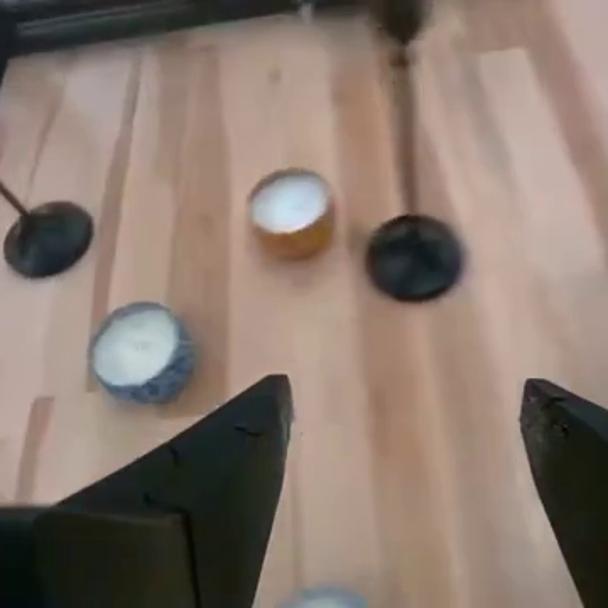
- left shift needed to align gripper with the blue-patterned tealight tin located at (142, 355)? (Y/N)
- Y
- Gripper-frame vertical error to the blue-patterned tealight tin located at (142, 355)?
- 92 mm down
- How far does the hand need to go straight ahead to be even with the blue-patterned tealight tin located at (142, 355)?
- roughly 210 mm
